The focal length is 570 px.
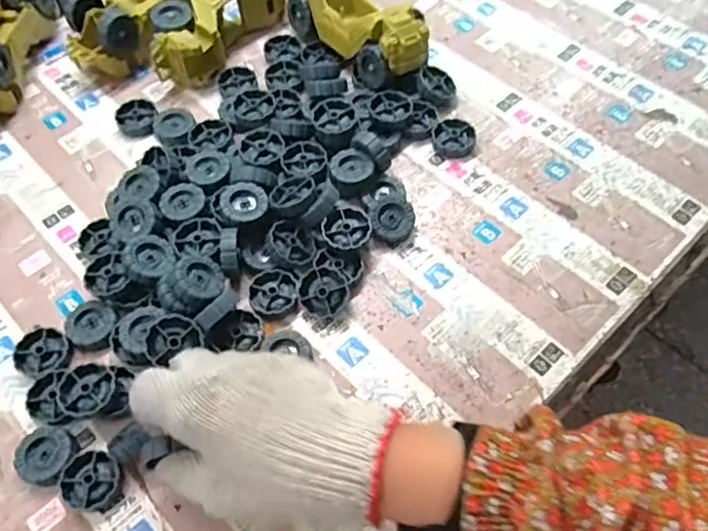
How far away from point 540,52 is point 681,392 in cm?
83.4

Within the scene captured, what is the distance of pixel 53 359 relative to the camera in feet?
1.397

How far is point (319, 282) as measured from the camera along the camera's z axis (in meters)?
0.439

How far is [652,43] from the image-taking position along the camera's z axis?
589 mm

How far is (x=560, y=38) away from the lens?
60.5 cm

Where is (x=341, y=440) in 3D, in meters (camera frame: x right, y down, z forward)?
(-0.006, 0.086, 0.273)

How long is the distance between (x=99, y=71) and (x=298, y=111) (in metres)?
0.204

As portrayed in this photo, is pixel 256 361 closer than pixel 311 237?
Yes

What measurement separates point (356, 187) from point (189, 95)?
216mm

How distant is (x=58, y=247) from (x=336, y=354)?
0.850ft

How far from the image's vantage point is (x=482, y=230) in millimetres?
482

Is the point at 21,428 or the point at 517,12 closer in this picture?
the point at 21,428

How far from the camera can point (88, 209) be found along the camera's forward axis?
515 millimetres

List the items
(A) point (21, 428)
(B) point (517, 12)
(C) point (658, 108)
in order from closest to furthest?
1. (A) point (21, 428)
2. (C) point (658, 108)
3. (B) point (517, 12)

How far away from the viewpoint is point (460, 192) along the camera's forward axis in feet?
1.654

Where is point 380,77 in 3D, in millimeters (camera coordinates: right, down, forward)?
(25, -172, 544)

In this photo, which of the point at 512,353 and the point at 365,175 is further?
the point at 365,175

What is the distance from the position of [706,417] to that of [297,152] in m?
1.024

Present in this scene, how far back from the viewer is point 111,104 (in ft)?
1.915

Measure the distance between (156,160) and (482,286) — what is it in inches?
11.67

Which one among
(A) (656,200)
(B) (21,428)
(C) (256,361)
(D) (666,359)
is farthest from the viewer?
(D) (666,359)

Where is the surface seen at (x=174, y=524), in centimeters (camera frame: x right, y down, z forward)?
(-11.8, 17.1, 36.5)

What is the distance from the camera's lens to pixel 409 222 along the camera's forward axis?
0.475 m
